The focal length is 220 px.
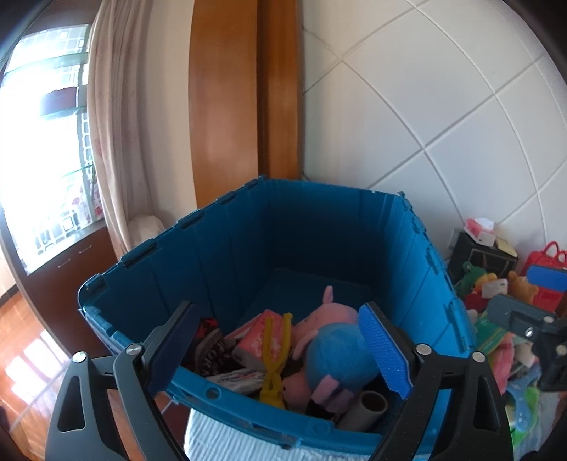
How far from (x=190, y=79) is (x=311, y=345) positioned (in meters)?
0.906

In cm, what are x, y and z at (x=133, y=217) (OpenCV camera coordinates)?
(-91.1, -15.3, 113.3)

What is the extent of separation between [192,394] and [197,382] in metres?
0.010

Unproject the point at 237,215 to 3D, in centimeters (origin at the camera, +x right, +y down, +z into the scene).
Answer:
(-9.3, -5.7, 47.1)

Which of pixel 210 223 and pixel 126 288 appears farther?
pixel 210 223

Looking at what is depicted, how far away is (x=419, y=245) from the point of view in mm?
294

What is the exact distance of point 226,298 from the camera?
1.498ft

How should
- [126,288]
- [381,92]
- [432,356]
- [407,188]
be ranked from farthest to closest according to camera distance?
[407,188] → [381,92] → [126,288] → [432,356]

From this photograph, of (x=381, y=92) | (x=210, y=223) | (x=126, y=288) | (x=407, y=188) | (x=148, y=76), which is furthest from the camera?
(x=148, y=76)

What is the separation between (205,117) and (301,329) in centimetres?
74.2

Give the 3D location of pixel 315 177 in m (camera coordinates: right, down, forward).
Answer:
(0.133, -0.239, 0.782)

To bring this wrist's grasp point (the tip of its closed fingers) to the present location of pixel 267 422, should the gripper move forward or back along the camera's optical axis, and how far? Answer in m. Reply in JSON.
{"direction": "back", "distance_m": 0.033}

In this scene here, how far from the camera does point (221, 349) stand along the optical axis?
32.6 cm

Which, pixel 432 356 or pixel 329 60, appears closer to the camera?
pixel 432 356

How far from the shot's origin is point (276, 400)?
251 millimetres

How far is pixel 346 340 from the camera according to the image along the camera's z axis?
22.9cm

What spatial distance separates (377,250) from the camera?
592mm

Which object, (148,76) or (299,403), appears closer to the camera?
(299,403)

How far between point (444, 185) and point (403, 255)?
0.469 m

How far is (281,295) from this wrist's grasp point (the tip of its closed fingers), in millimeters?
498

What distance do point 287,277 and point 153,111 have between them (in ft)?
3.865

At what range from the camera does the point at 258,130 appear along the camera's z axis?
2.082ft

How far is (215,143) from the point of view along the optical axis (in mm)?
701

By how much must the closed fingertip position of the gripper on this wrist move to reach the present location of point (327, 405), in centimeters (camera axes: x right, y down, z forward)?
(5.7, 16.0, 7.2)

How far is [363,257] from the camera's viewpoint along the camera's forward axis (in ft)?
2.020

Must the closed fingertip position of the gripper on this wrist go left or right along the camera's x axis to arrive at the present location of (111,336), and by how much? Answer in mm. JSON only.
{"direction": "left", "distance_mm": 152}

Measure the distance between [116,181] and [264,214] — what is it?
83.2cm
